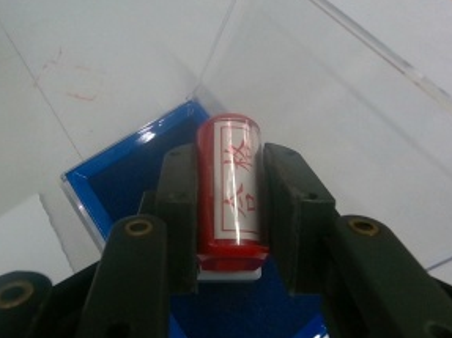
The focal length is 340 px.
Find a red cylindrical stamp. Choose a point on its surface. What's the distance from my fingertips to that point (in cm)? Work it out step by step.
Where the fingertips would meet: pixel (226, 173), depth ≈ 11.2 cm
Red cylindrical stamp: pixel (230, 236), depth ≈ 8.4 cm
Forward = object depth - fingertip depth = 8.4 - 11.2 = -2.8 cm
Right of the fingertips ≈ -0.1 cm
Down from the fingertips ≈ 1.4 cm
Distance = √(forward² + right² + down²) = √((-2.8)² + (-0.1)² + 1.4²) = 3.1 cm
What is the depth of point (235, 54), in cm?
23.5
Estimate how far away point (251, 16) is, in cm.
25.2
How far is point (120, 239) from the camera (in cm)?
6.6
